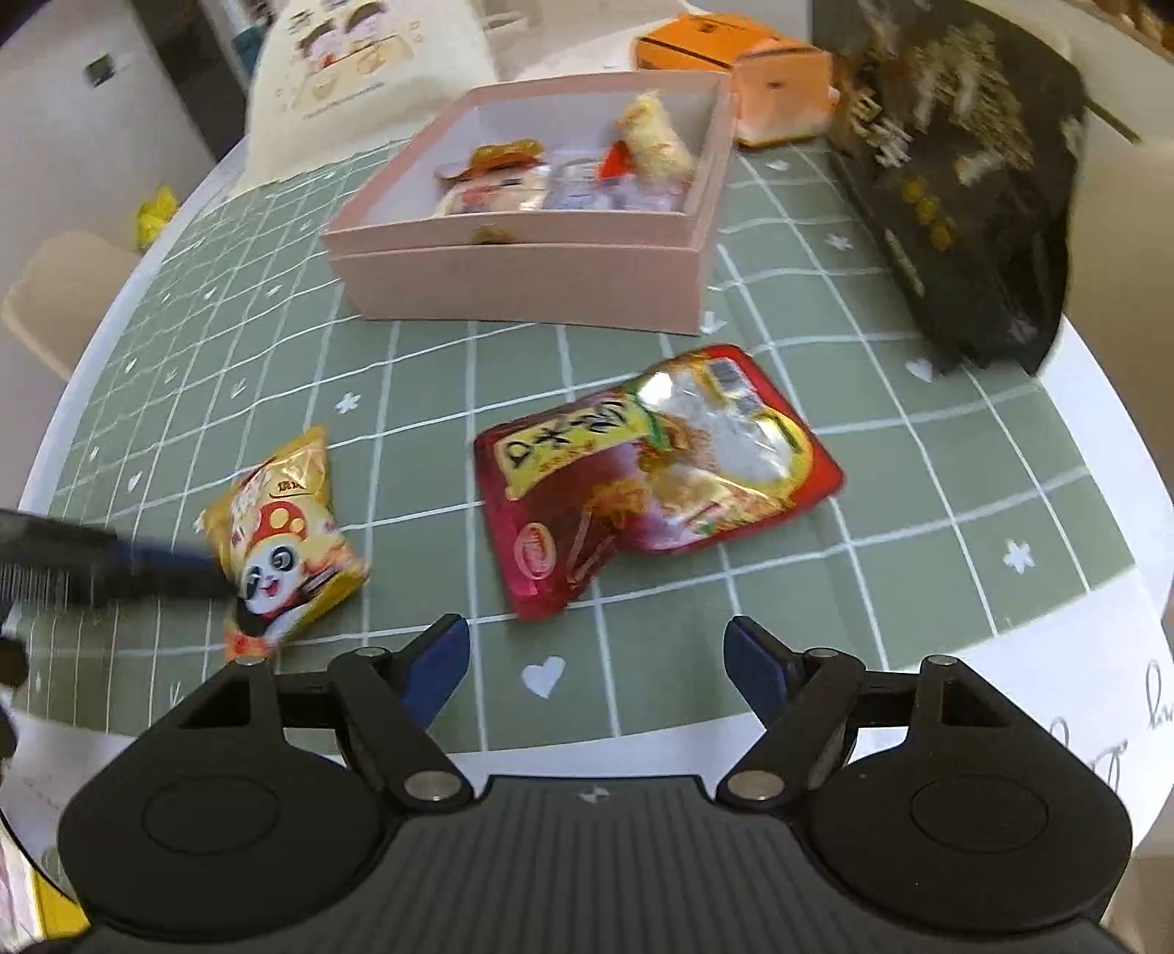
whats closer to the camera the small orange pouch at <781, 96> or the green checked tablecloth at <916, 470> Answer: Looks like the green checked tablecloth.
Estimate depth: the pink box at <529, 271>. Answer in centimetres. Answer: Maybe 22.2 cm.
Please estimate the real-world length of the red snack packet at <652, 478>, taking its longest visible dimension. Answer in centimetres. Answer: 11.9 cm end to end.
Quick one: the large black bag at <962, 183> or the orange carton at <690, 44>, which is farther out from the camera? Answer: It would be the orange carton.
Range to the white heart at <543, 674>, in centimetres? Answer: 17.5 cm from the camera.
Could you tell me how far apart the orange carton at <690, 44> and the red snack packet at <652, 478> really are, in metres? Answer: Looks like 0.337 m.
